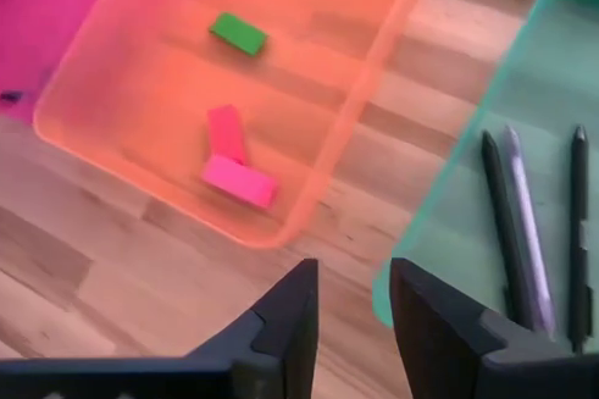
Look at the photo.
Input: When adding a border on one side to centre the orange bin located at (x=149, y=71), which side is left without a border, right or left?
Output: right
Input: If you kept only the pixel columns with index above width / 2, would the part of the orange bin located at (x=149, y=71) still be visible?
Output: no
